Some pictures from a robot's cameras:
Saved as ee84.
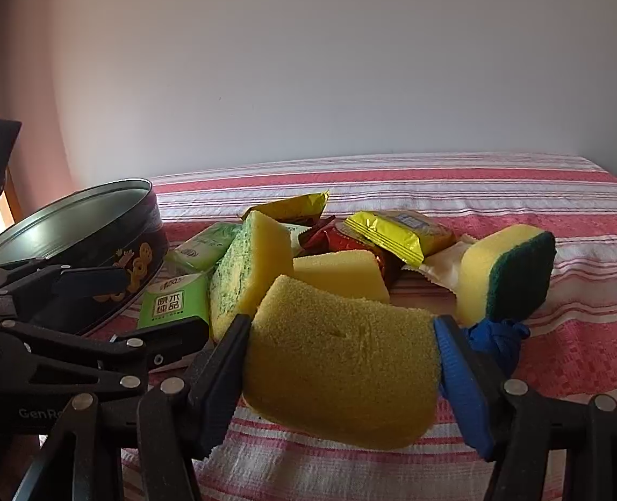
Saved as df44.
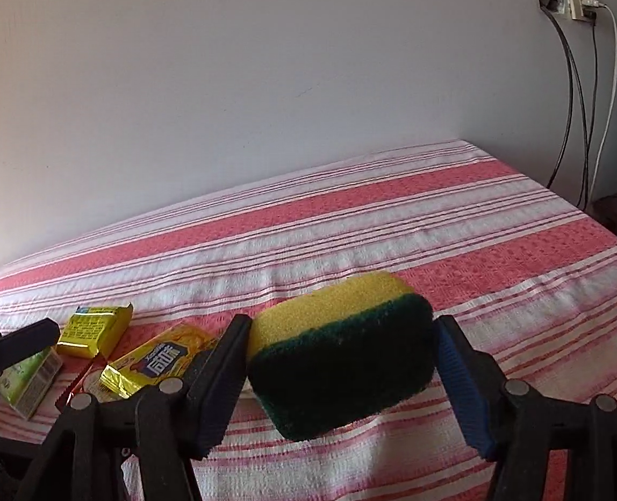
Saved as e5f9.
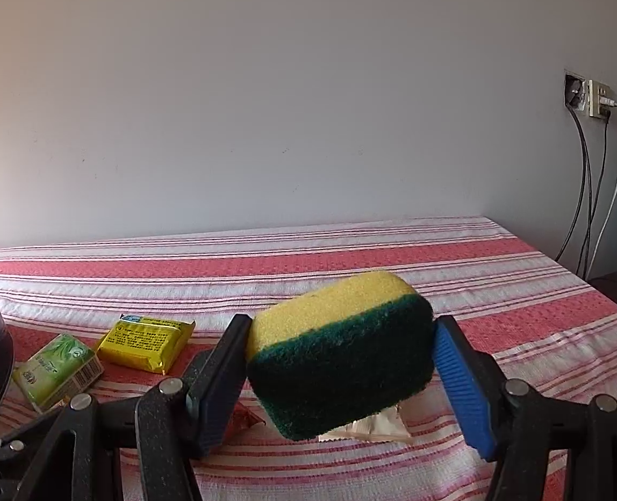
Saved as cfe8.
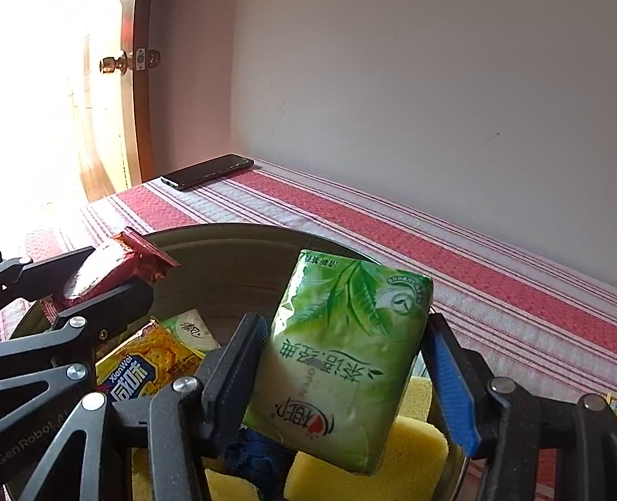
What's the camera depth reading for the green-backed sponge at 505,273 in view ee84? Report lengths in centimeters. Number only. 14.4
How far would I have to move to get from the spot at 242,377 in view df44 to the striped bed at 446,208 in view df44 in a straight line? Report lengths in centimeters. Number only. 27.3
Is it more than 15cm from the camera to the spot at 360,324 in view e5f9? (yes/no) no
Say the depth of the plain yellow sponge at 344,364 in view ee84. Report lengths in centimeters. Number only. 9.7
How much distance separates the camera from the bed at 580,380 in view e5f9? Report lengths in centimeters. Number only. 17.6
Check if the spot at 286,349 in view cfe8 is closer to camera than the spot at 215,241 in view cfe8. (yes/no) yes
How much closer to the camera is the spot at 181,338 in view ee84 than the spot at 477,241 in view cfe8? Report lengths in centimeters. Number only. 24.1
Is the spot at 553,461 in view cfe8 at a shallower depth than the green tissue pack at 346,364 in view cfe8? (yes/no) no
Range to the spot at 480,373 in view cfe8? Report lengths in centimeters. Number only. 7.7
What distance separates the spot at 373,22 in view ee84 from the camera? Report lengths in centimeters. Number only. 43.9
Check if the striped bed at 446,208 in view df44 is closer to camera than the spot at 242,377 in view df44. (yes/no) no
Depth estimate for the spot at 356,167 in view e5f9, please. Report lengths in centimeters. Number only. 48.5
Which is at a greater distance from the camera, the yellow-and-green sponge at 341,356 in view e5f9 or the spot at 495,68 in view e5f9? spot at 495,68 in view e5f9
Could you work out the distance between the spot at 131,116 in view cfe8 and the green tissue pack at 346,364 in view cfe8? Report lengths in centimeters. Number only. 80.8
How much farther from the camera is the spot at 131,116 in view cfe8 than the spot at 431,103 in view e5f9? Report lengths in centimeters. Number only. 21.9
